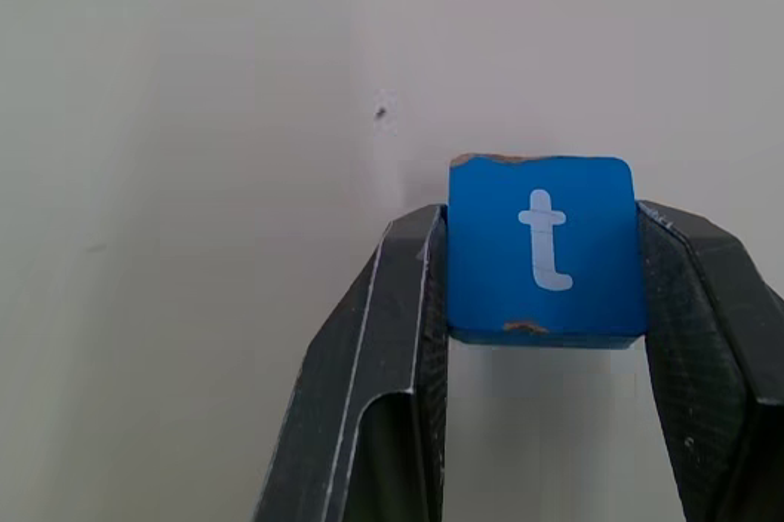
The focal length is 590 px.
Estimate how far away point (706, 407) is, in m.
0.07
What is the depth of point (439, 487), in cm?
7.0
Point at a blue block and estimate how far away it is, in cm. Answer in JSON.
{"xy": [544, 269], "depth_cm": 9.4}
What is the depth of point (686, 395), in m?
0.07
